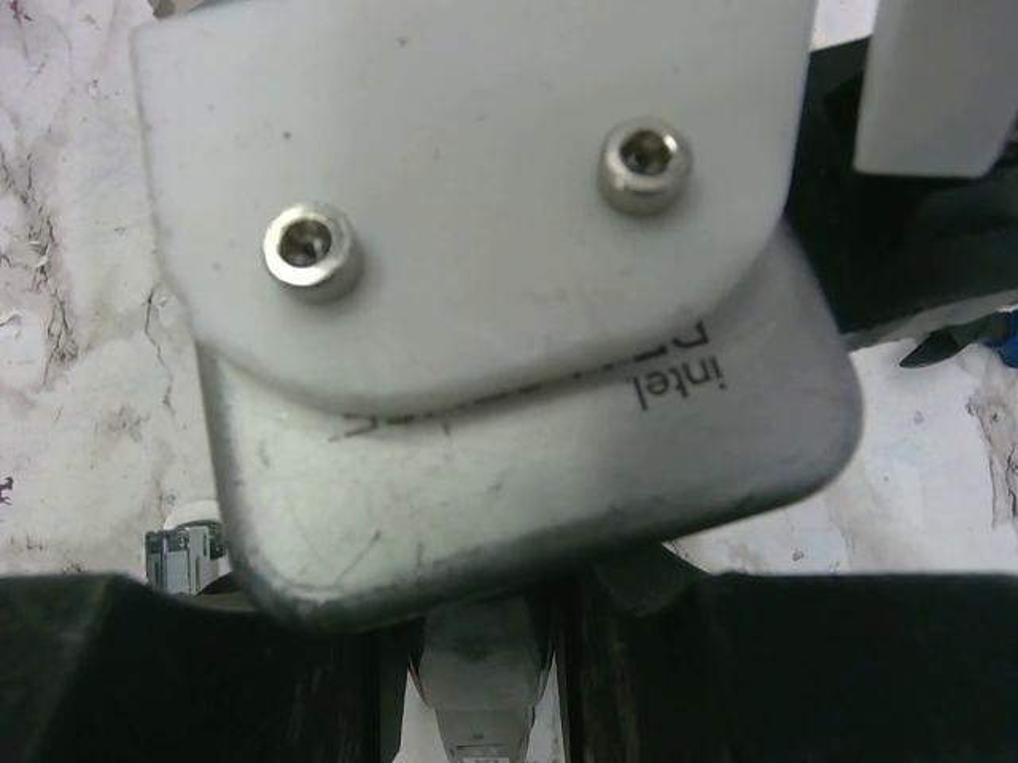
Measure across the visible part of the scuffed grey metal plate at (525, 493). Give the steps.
Real size: about 4.2 cm
Edges: (222, 500), (852, 369)
Size in the image = sqrt((852 - 222)^2 + (500 - 369)^2) = 643 px
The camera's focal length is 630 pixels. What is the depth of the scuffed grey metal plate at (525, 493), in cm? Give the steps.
Depth = focal length * real size / size in the image = 630 * 4.2 / 643 = 4.1 cm
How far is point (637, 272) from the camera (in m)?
0.038
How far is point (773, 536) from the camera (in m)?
0.232
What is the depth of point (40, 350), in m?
0.253
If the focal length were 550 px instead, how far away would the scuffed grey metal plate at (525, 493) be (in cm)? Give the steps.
Depth = focal length * real size / size in the image = 550 * 4.2 / 643 = 3.6 cm
